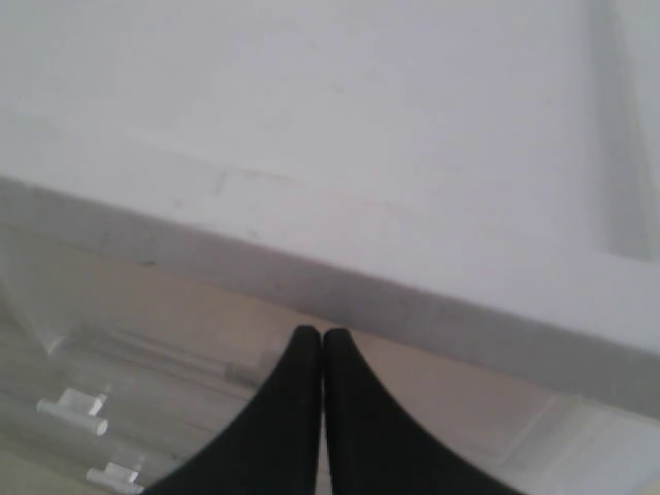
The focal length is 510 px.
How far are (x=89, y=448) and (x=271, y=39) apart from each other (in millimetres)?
214

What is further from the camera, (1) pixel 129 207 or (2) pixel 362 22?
(2) pixel 362 22

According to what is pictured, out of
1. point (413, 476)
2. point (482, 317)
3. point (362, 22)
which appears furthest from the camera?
point (362, 22)

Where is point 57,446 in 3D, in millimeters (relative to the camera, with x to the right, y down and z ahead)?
(-143, 117, 270)

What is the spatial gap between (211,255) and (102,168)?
0.03m

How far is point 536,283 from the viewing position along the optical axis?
8.3cm

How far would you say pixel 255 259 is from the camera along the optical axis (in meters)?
0.09

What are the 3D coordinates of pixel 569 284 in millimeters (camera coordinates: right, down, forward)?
(39, 10, 83)

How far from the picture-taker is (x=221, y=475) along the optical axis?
6.1 centimetres

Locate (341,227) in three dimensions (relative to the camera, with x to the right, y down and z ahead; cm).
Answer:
(0.2, 0.1, 9.2)

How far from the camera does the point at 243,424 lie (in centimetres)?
7.6

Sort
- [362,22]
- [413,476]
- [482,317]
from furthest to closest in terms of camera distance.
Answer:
[362,22] → [482,317] → [413,476]

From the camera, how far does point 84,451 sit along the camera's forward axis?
0.26 meters

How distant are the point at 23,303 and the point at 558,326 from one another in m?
0.15

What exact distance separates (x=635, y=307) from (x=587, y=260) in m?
0.01

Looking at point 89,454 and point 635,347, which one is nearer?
point 635,347

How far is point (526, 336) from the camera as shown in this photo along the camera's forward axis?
0.268 feet

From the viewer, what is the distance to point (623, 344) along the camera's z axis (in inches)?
3.02

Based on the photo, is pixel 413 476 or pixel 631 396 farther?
pixel 631 396

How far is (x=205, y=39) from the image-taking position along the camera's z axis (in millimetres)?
156

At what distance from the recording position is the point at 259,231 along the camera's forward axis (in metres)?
0.09

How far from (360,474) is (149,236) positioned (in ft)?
0.19

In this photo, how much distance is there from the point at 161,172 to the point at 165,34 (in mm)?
79
